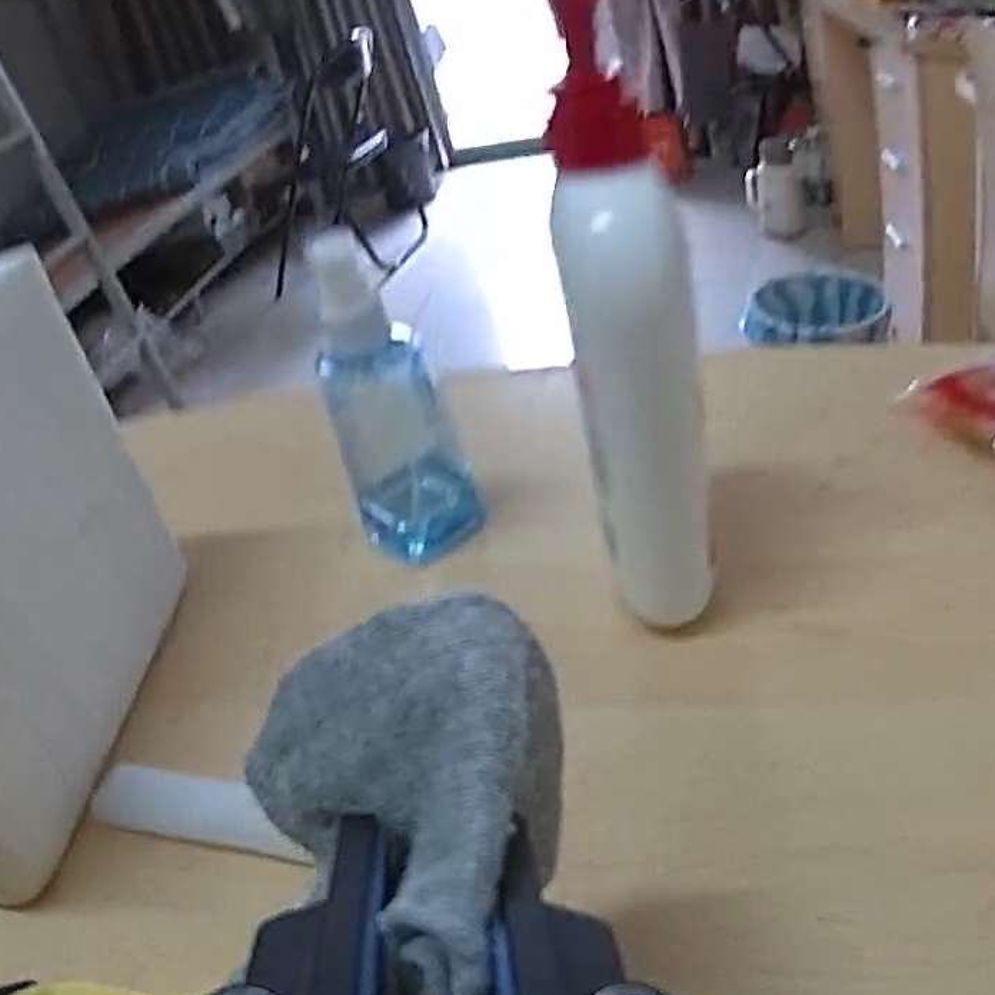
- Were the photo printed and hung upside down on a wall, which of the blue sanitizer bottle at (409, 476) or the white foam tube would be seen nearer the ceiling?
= the white foam tube
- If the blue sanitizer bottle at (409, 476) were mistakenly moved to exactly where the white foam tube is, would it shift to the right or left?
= left
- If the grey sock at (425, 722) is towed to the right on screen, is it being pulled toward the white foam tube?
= no
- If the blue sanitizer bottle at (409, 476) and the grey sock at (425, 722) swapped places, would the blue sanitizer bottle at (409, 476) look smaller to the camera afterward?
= no
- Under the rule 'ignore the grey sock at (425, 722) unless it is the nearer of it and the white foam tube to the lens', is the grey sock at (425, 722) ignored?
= no
